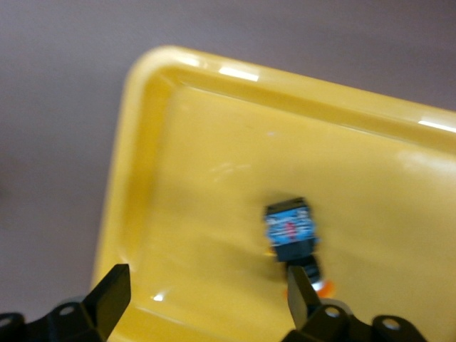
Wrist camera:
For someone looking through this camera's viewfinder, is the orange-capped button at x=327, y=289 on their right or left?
right
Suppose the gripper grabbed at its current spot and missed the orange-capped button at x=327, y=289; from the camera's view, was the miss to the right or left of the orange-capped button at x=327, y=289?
left
